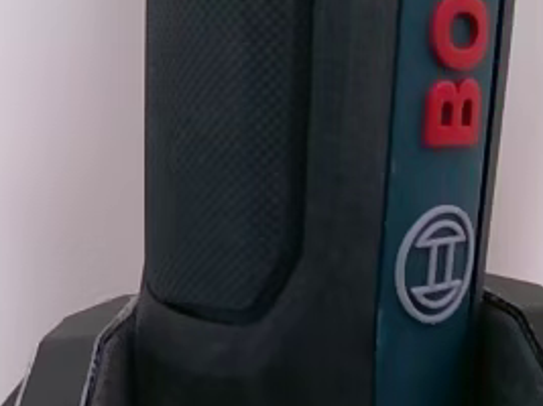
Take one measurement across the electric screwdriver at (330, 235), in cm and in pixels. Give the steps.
True size ~ 3.2 cm
Endpoints: (146, 231), (482, 240)
Size in the image = sqrt((482 - 146)**2 + (240 - 231)**2) = 336 px
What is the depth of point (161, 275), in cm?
7.9
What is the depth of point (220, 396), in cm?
7.6
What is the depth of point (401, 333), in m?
0.073
